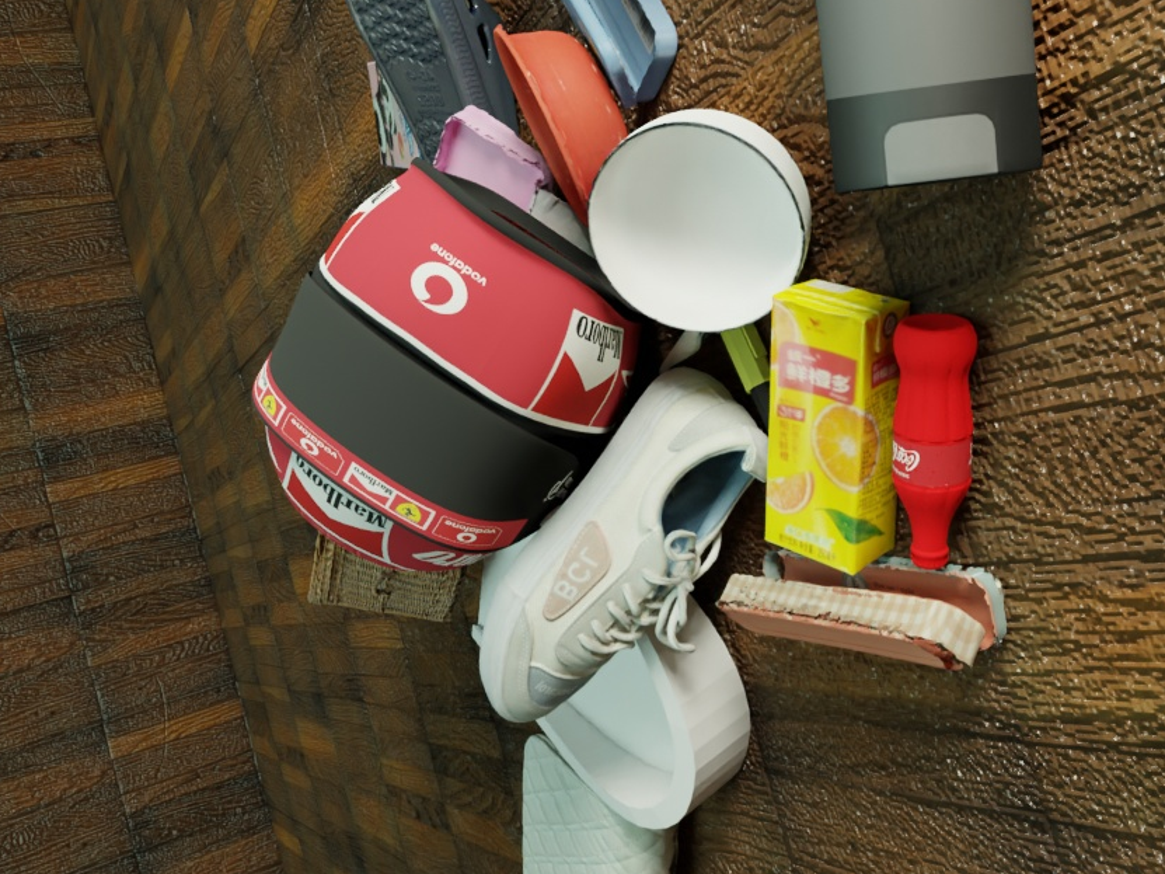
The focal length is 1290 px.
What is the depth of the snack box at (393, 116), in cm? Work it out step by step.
Edge pixels: (367, 63), (410, 163)
Actual size across the line of sight ~ 8.8 cm
Apparent size = sqrt((410 - 367)**2 + (163 - 63)**2) = 109 px
Depth = focal length * actual size / apparent size = 1290 * 8.8 / 109 = 104.1 cm
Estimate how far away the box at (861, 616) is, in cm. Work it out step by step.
Edge pixels: (720, 596), (1006, 631)
Actual size across the line of sight ~ 14.9 cm
Apparent size = sqrt((1006 - 720)**2 + (631 - 596)**2) = 288 px
Depth = focal length * actual size / apparent size = 1290 * 14.9 / 288 = 66.7 cm
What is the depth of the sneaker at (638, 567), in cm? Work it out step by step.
Edge pixels: (754, 419), (495, 710)
Actual size across the line of sight ~ 22.5 cm
Apparent size = sqrt((754 - 495)**2 + (710 - 419)**2) = 390 px
Depth = focal length * actual size / apparent size = 1290 * 22.5 / 390 = 74.4 cm
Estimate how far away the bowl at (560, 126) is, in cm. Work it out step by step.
Edge pixels: (496, 27), (588, 224)
Actual size across the line of sight ~ 13.2 cm
Apparent size = sqrt((588 - 496)**2 + (224 - 27)**2) = 217 px
Depth = focal length * actual size / apparent size = 1290 * 13.2 / 217 = 78.5 cm
